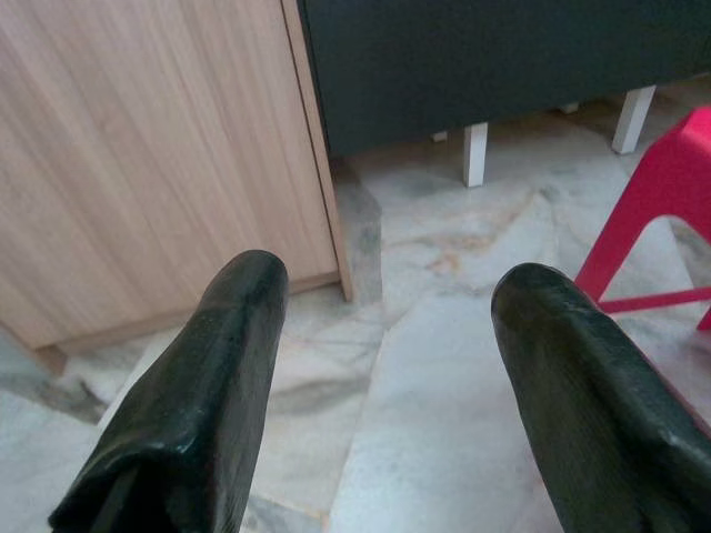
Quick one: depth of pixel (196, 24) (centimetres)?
It's roughly 50.7 centimetres from the lens.
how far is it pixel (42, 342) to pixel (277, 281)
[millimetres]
Roughly 859 millimetres.
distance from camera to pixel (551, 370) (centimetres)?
7.7 centimetres or so.
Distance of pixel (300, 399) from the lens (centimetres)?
Roughly 74.8 centimetres from the viewpoint.
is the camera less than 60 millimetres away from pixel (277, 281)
No
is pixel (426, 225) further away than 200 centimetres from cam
No
